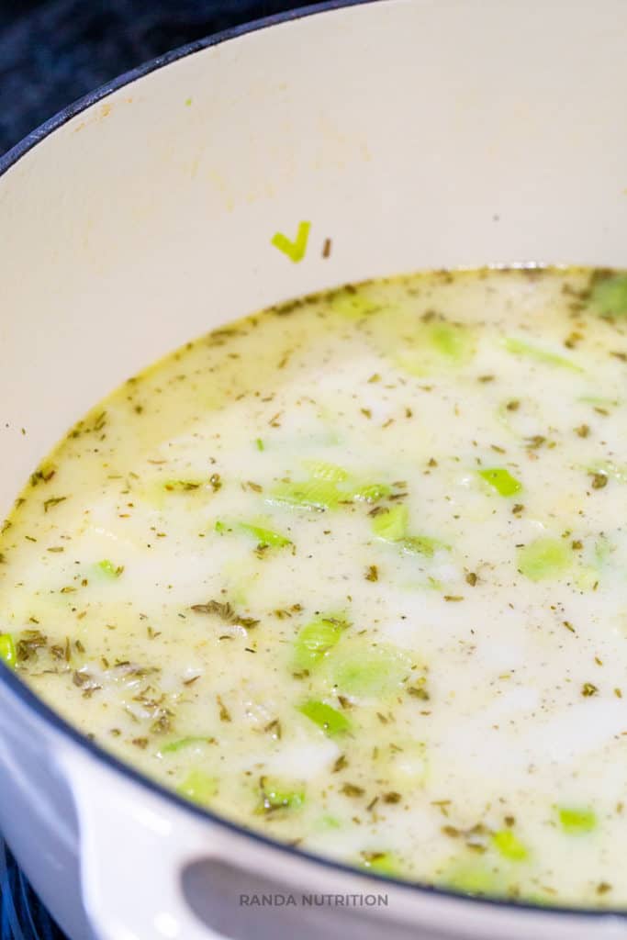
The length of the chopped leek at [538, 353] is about 24 mm.
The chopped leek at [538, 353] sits 558 mm from the camera.
